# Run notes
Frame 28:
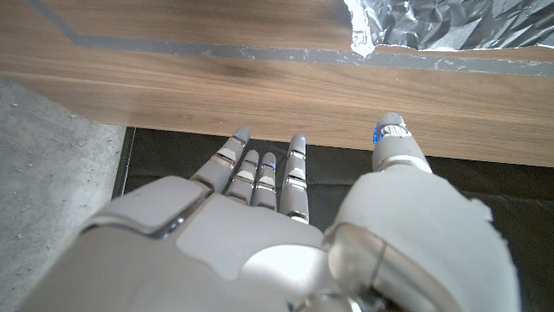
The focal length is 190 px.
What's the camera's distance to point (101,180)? Around 49.9 cm.
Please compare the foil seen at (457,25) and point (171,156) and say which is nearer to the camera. The foil seen at (457,25).
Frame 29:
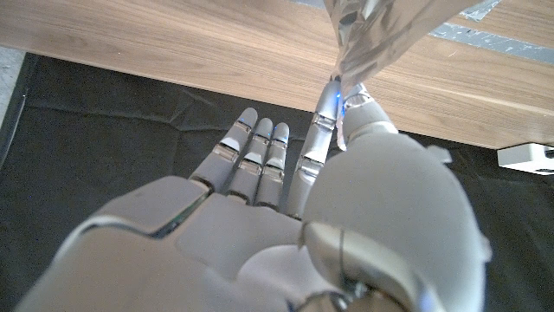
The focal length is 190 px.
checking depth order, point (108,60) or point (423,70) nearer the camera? Point (423,70).
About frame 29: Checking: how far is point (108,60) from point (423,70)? Around 62.4 cm.
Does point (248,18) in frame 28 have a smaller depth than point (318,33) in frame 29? Yes.
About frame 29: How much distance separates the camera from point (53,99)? Around 45.5 cm.
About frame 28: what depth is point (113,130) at Around 51.0 cm.
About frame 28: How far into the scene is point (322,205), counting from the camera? Around 42.2 cm.
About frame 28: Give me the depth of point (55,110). Around 39.2 cm.
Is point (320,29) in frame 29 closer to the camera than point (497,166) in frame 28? Yes.
